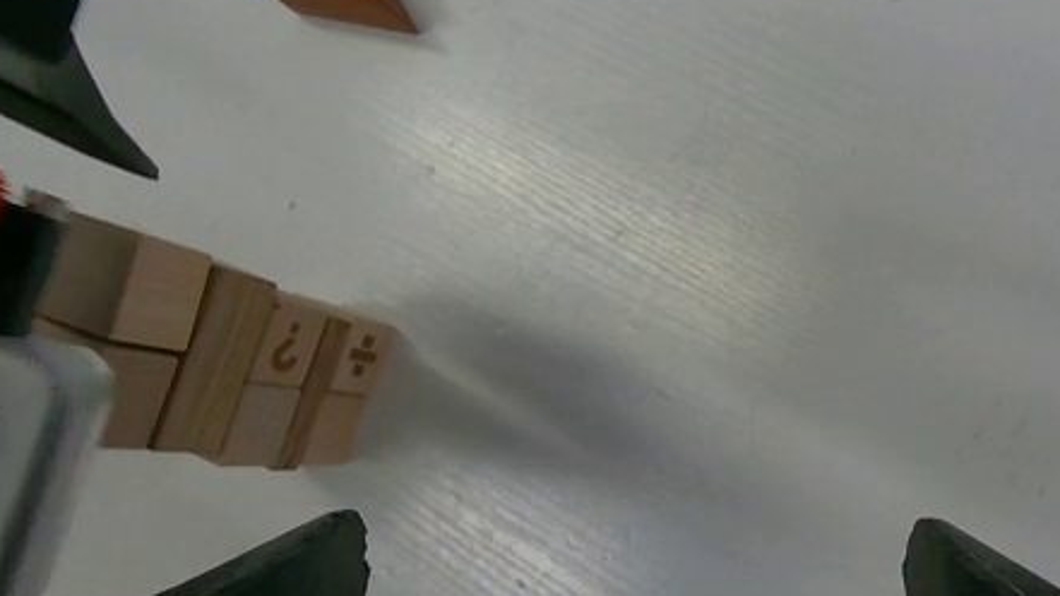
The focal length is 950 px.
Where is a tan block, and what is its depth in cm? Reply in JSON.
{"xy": [126, 287], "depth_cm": 24.9}
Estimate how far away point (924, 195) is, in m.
0.333
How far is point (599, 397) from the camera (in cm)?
35.7
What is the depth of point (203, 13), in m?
0.406
